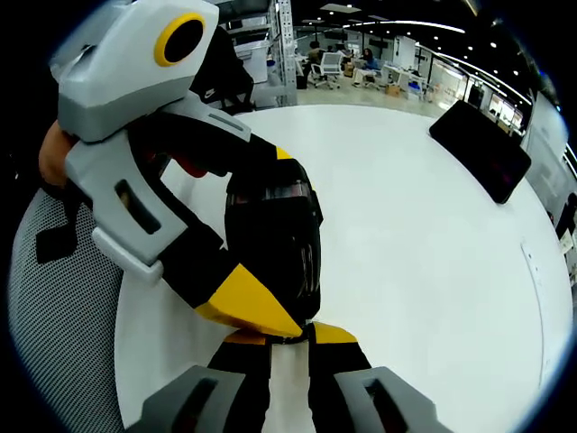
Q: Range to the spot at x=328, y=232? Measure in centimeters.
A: Around 17.6 cm.
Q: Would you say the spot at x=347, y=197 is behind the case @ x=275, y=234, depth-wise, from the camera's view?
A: Yes.
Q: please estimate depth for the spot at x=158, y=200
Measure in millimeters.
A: Around 62 mm.
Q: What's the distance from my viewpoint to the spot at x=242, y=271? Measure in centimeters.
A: Around 7.0 cm.
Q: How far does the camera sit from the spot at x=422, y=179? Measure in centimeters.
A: Around 20.8 cm.
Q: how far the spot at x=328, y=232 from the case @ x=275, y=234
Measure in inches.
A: Around 4.0 in.
